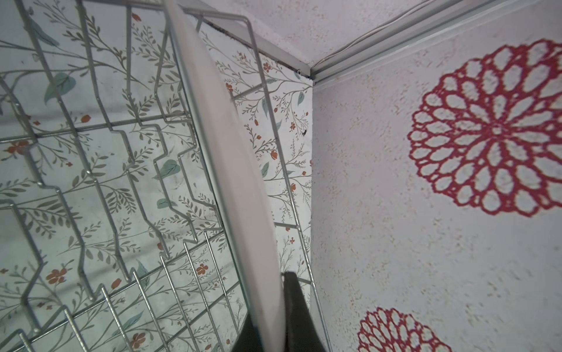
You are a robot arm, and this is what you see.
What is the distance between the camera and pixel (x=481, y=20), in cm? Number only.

27.9

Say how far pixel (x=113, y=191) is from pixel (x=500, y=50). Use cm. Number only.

51.1

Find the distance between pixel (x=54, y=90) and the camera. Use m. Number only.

0.186

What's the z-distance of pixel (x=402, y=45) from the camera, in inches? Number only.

13.5

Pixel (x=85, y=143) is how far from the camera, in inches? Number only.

7.8

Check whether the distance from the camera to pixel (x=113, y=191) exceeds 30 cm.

No

